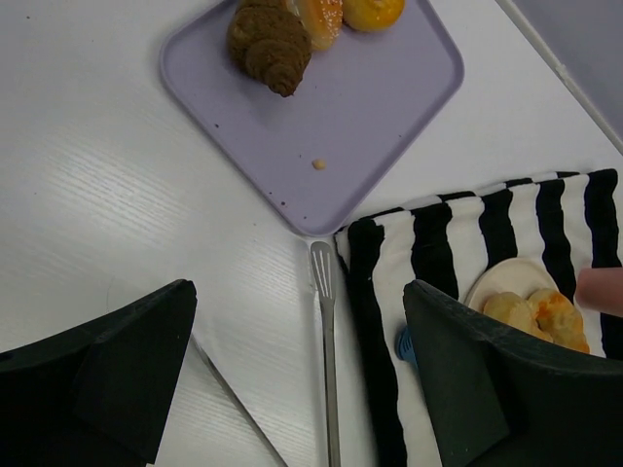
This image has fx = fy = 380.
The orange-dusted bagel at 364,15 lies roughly 0.32 meters from the fingertips.
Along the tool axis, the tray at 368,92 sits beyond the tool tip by 0.28 meters.
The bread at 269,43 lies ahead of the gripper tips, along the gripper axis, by 0.22 meters.
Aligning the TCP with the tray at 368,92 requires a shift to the right.
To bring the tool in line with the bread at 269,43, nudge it left.
